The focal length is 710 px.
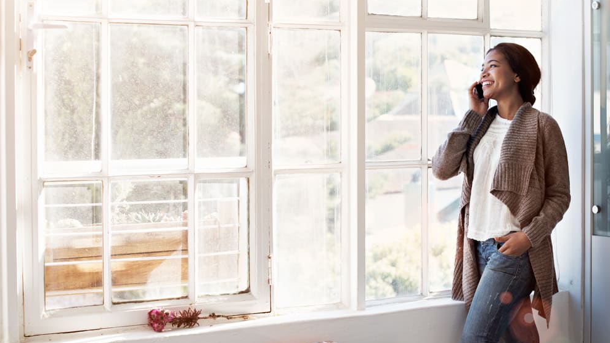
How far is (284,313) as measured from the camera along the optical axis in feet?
9.61

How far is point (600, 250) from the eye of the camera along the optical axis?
3226 mm

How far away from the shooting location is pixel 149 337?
2.58 meters

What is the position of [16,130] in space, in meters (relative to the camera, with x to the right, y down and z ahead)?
(-1.00, -0.14, 2.51)

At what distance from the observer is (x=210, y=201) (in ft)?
9.21

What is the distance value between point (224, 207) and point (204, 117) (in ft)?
1.19

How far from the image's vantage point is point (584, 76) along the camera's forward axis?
3.27 m

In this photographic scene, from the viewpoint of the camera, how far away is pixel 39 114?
2.56m

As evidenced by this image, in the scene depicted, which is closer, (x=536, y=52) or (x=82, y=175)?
(x=82, y=175)

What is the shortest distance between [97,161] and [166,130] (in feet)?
0.91

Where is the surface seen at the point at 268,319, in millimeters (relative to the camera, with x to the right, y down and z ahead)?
(-143, 590, 2821)

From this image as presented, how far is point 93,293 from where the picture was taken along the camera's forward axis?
2652mm

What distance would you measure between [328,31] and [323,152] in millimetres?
515

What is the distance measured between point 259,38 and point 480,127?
1011 millimetres

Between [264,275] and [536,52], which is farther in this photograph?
[536,52]

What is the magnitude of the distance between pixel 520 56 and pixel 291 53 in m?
0.96

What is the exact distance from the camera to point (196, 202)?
2.77m

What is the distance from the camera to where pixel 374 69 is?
10.2 feet

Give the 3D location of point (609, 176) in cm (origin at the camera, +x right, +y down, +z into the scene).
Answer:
(139, 2, 318)

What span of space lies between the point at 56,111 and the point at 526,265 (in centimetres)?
190

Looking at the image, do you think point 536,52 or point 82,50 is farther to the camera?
point 536,52
